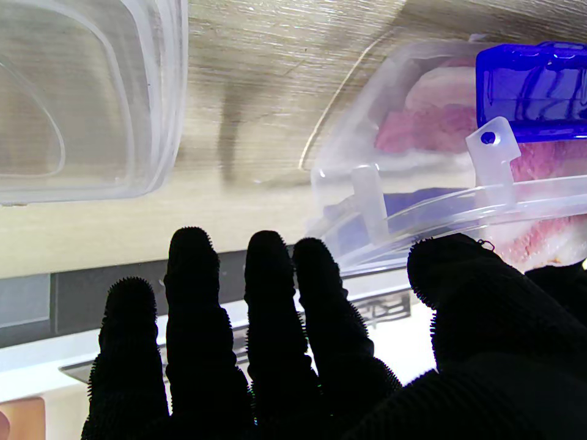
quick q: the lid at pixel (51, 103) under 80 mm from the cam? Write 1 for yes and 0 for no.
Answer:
0
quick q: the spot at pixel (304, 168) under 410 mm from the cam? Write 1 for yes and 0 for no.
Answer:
1
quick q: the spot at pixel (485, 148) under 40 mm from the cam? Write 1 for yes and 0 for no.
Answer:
0
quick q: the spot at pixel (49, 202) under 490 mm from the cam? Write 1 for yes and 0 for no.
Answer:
1
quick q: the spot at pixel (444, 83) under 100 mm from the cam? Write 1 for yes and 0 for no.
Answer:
0
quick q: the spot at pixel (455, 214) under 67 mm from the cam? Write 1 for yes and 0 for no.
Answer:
0
